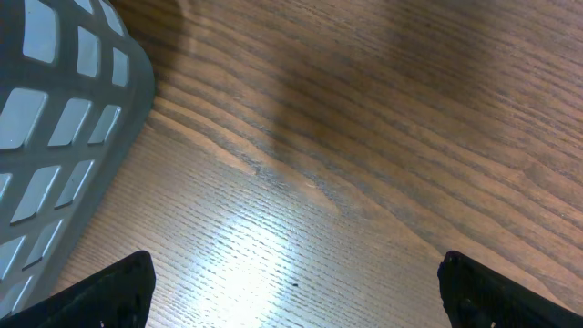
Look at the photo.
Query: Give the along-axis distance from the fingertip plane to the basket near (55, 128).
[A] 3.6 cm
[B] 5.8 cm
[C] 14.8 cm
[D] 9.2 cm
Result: A
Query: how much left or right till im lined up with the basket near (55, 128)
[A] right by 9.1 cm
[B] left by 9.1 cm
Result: B
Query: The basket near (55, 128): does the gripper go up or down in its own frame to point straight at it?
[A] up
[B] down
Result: A
